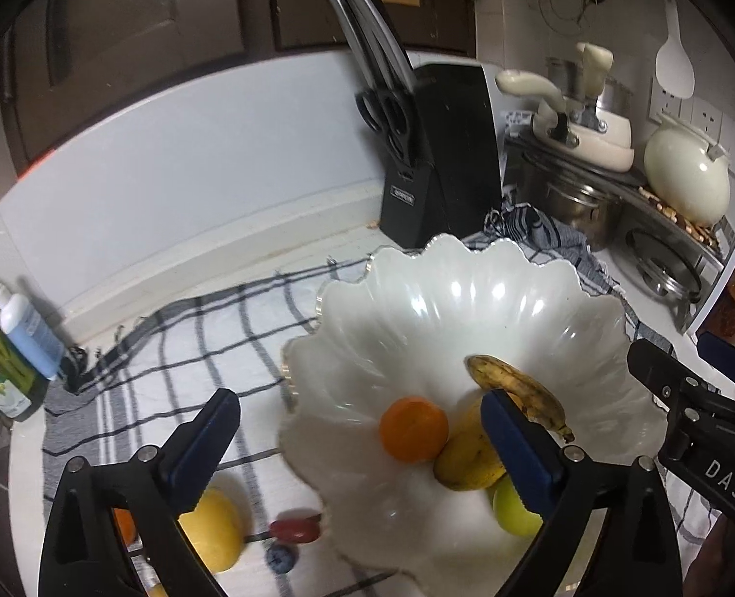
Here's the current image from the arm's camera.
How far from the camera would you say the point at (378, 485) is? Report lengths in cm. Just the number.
16.6
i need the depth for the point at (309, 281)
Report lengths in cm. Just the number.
32.8
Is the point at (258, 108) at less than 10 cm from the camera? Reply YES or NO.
NO.
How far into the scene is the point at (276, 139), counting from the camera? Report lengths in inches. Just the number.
12.0
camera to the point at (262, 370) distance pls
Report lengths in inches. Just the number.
10.0
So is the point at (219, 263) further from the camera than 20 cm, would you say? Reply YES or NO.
YES.
